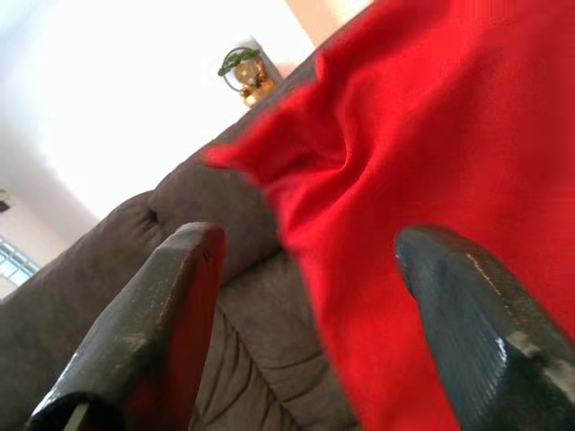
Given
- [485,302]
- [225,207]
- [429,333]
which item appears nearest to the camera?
[485,302]

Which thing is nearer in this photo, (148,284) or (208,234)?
(148,284)

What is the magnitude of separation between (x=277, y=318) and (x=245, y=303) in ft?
0.199

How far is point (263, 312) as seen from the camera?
621 millimetres

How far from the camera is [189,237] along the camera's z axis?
84 millimetres

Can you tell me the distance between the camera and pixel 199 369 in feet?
0.242

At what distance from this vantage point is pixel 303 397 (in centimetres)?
64.1

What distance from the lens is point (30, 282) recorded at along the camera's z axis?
661 millimetres

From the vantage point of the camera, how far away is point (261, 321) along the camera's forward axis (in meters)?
0.625

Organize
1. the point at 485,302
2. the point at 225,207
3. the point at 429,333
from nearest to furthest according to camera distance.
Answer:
the point at 485,302 → the point at 429,333 → the point at 225,207

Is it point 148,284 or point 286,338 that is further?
point 286,338

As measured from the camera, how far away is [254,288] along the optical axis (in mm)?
621

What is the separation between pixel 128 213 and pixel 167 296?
618mm

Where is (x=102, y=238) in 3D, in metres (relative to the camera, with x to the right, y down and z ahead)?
(-0.314, 0.043, 0.617)

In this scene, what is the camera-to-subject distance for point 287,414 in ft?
2.168

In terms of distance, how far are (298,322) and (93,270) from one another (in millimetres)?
352

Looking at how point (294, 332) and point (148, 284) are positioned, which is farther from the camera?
point (294, 332)

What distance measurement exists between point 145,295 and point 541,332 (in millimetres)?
65

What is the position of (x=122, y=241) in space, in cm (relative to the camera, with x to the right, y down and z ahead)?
(-27.6, 4.7, 60.7)

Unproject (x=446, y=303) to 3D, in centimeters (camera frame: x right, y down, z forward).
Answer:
(3.2, 1.9, 7.5)

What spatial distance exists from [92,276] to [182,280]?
2.072 feet

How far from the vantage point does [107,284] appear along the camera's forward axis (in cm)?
60.8

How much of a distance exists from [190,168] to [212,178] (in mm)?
50
